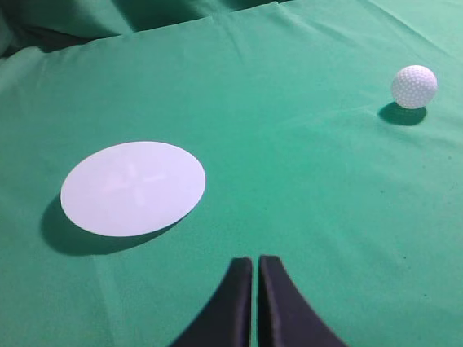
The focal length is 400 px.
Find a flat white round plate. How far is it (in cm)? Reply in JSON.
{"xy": [133, 187], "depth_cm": 34.3}
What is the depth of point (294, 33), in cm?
57.4
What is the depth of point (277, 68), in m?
0.499
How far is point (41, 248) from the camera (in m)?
0.312
